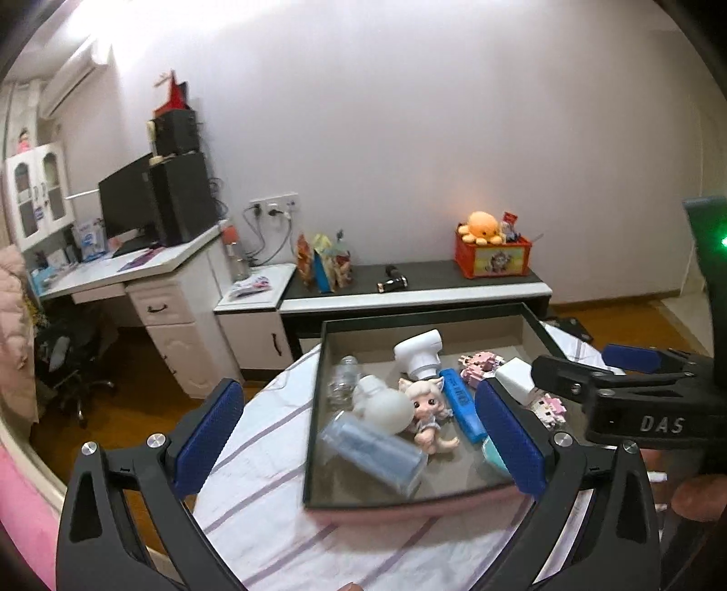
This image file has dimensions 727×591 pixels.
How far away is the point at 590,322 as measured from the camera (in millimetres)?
1344

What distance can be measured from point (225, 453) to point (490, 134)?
4.692ft

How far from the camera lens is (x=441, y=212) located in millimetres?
1233

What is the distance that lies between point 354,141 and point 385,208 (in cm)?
34.3

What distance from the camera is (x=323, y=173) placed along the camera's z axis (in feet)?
3.801

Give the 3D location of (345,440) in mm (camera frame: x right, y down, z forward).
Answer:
(-9, 112, 202)

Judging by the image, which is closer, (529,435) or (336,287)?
(529,435)

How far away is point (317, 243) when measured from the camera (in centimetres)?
112.8

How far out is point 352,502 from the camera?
7.91 inches

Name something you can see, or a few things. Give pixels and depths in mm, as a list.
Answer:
- monitor [132, 204]: 1034 mm

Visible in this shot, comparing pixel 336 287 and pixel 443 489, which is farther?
pixel 336 287

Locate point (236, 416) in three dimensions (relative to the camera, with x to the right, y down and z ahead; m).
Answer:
(-0.049, 0.047, 0.098)

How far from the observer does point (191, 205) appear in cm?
98.7

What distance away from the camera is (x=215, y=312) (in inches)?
42.78

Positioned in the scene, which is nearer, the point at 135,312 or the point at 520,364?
the point at 520,364

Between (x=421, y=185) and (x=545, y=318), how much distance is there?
0.829 meters

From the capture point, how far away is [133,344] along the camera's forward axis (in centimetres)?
162.1

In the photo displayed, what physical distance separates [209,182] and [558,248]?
1.873m
